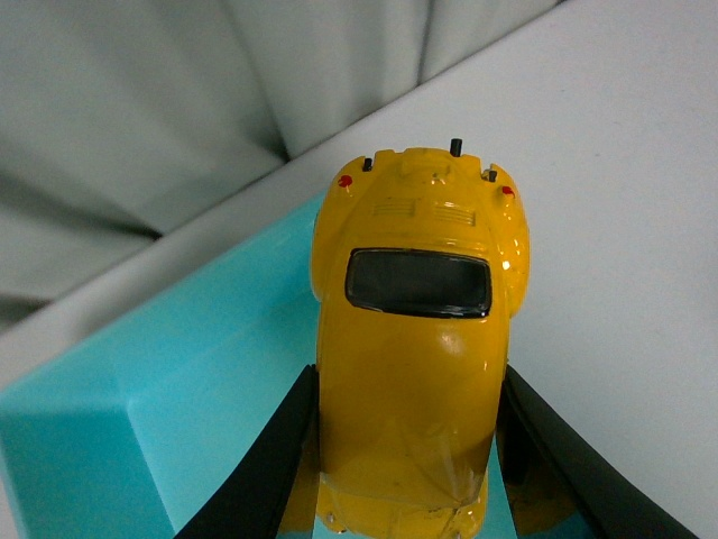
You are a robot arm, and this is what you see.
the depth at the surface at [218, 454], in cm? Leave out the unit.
31.7
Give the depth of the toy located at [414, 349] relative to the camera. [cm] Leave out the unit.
7.8
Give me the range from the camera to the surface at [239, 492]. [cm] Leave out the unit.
6.4
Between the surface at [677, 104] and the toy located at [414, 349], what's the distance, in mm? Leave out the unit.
391
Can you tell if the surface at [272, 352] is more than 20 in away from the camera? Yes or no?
No.
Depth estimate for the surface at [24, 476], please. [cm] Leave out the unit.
23.4
